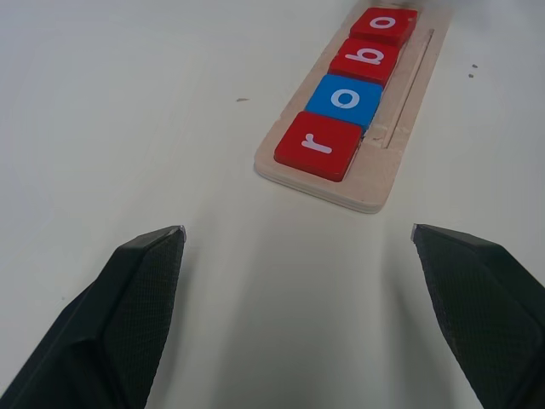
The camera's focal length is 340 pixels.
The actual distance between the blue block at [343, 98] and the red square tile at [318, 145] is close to 3.4 cm.
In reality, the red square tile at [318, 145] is 3.2 cm wide.
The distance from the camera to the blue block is 16.6 cm.
